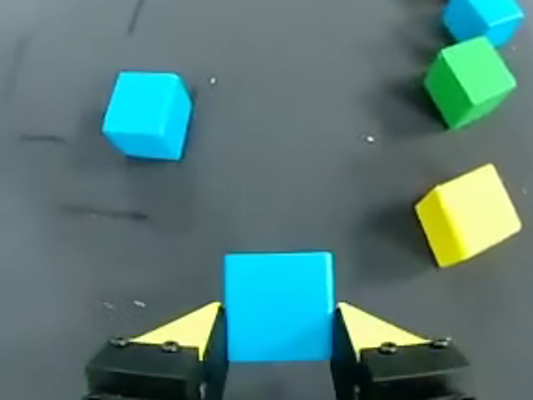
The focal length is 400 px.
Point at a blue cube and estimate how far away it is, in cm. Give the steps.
Position in the image: (280, 295)
Endpoints: (226, 308), (335, 305)
Size in pixels = sqrt((335 - 226)^2 + (308 - 305)^2) = 109 px
Real size ≈ 2.9 cm
Distance = focal length * real size / size in pixels = 400 * 2.9 / 109 = 10.6 cm
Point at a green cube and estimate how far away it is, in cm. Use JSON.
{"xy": [468, 83], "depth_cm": 15.8}
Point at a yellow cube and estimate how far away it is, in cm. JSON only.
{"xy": [468, 215], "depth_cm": 13.8}
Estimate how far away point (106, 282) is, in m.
0.164
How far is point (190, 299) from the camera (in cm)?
16.0
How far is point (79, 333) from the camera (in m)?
0.155
